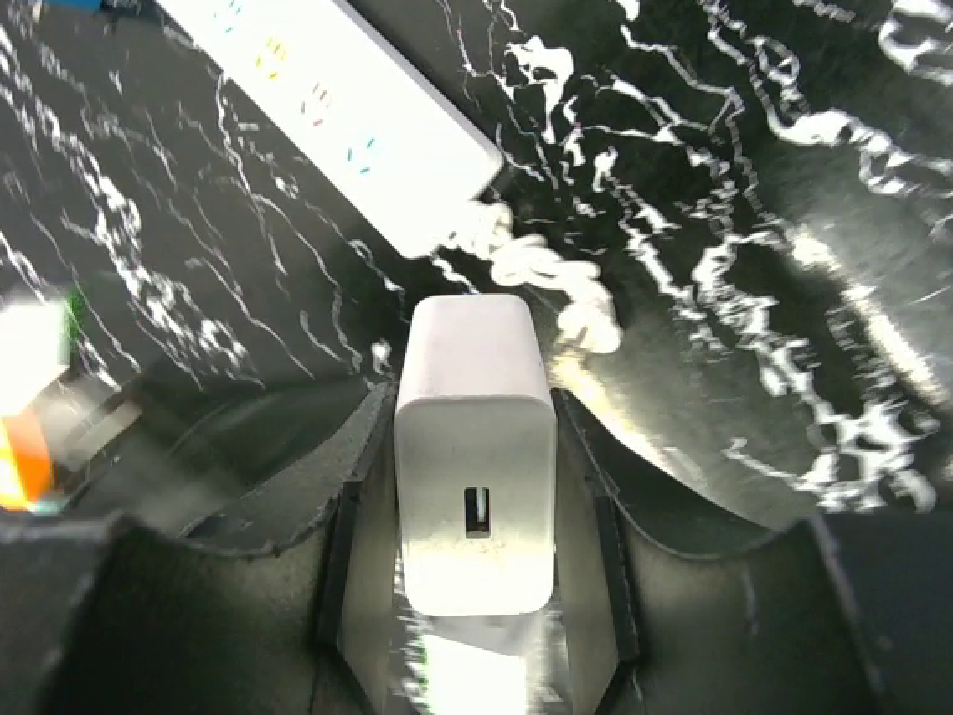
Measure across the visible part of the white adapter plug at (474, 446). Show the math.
True span ≈ 7.7 cm
Edge pixels: (474, 295), (474, 615)
Span in pixels = 615 - 295 = 320 px
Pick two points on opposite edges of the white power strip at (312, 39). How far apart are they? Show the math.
True span ≈ 8.2 cm
Edge pixels: (253, 99), (348, 4)
Span in pixels = √((348 - 253)² + (99 - 4)²) = 134 px
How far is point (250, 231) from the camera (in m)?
0.459
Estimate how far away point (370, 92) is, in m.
0.365
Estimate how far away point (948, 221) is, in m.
0.295
